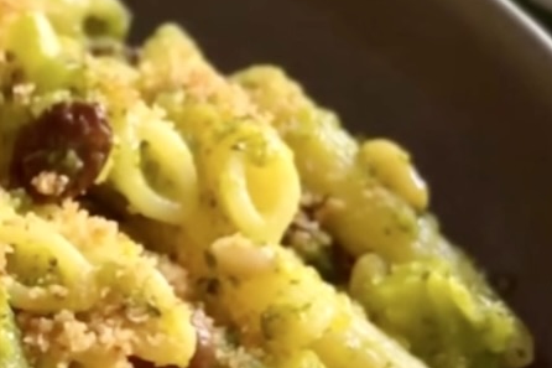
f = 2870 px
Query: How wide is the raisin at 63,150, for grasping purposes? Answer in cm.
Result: Approx. 0.9 centimetres.
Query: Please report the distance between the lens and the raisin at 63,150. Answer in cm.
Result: Approx. 30.4 centimetres.
